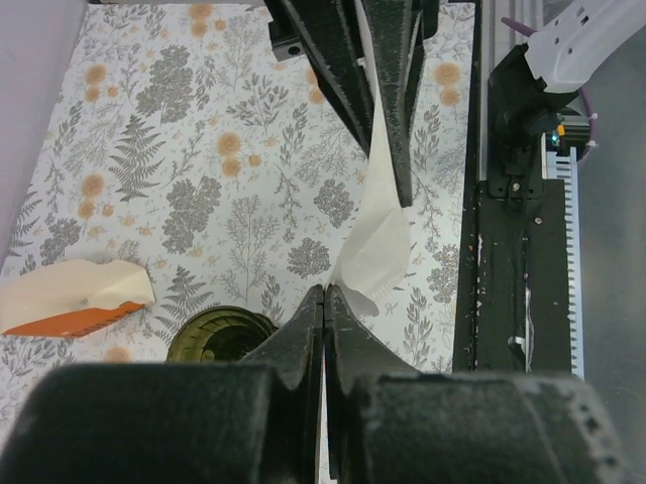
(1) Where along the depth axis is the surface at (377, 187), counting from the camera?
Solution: Close to 5.4 in.
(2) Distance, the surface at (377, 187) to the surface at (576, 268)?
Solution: That's roughly 19.1 in.
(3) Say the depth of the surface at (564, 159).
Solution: About 21.5 in from the camera.
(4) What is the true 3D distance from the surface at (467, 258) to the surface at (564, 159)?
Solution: I'd say 7.6 in.
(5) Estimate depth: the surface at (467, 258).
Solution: Depth: 21.4 in.
